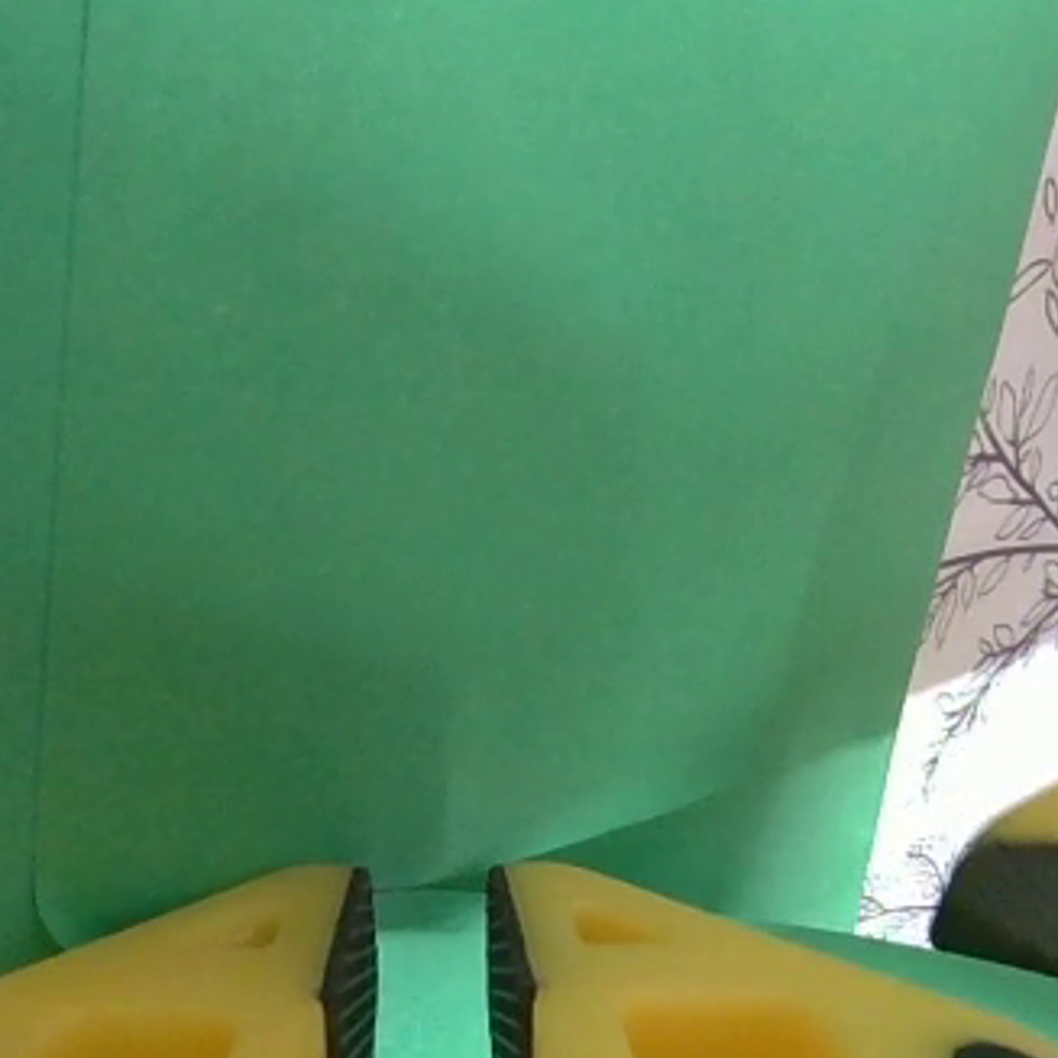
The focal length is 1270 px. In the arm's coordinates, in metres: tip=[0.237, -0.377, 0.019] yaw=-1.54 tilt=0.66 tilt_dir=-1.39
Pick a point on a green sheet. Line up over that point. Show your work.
Green sheet: at (493, 289)
Where the gripper would land: (403, 893)
Error right in the image ≈ 0.007 m
Error up in the image ≈ 0.046 m
Image right, in the arm's axes = (cos(yaw), sin(yaw)) = (cos(-1.54), sin(-1.54)) = (0.031, -1.000)
Image up, in the arm's axes = (-sin(yaw), cos(yaw)) = (1.000, 0.031)
Move = error right × image right + error up × image up = 0.007 × (0.031, -1.000) + 0.046 × (1.000, 0.031) = (0.046, -0.006) m
Target = tip + move = (0.237, -0.377) + (0.046, -0.006) = (0.283, -0.383) m
Distance to move = √(0.046² + (-0.006)²) = 0.046 m
Lined up before moving (within 0.02 m)? 0.046 ≥ 0.02, so no
